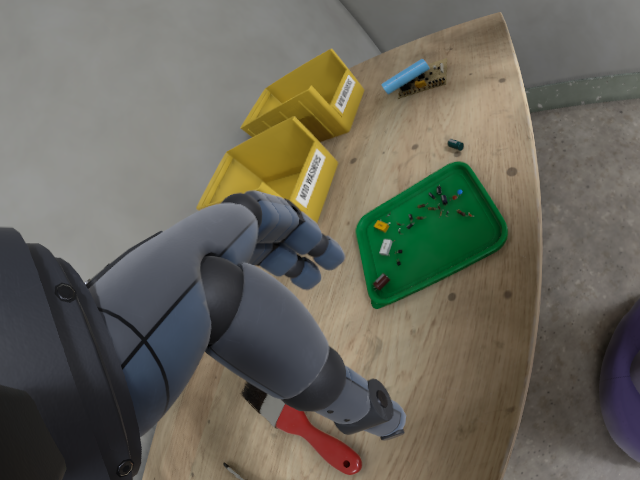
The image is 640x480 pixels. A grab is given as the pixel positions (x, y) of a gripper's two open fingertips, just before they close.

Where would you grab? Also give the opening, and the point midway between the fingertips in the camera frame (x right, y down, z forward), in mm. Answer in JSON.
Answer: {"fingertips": [[474, 202], [496, 190]], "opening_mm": 31, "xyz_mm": [192, -50, 322]}

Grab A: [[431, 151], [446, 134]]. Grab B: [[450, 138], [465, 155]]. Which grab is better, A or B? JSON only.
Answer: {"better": "B", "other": "misses"}

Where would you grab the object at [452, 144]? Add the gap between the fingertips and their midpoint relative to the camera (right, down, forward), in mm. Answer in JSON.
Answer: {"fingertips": [[450, 155], [462, 138]], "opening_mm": 33, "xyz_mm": [187, -127, 384]}

